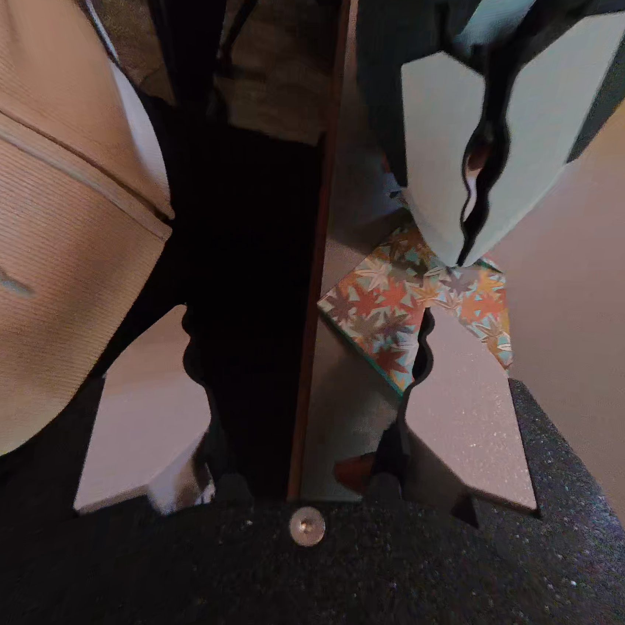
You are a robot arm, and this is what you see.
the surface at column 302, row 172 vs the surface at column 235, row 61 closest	the surface at column 302, row 172
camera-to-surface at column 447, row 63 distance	3.8 in
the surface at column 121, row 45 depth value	35.7 in
